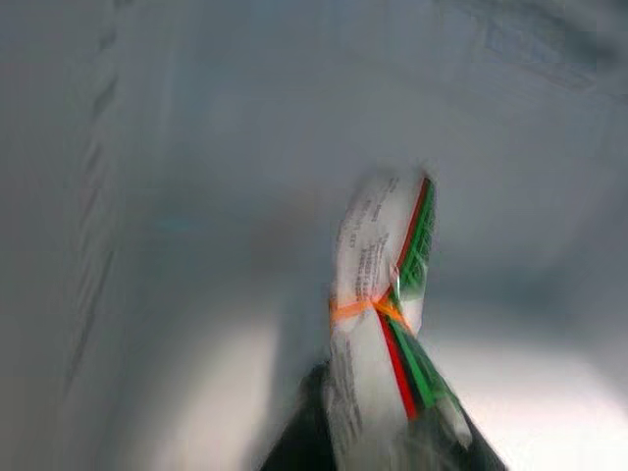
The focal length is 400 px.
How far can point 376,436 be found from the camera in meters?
0.061

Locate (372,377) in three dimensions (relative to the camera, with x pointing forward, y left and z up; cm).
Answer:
(6.8, -0.9, -2.4)

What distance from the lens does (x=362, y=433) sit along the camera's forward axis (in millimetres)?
63

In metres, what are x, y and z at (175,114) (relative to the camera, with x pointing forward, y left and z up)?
(0.202, 0.072, 0.061)

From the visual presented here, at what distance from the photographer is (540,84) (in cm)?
26.1

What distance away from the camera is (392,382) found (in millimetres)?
66

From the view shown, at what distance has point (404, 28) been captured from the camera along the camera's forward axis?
221 mm

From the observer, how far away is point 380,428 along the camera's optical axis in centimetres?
6.2

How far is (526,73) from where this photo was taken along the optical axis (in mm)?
254

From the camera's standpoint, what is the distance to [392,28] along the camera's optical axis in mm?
220

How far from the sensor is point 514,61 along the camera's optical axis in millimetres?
247
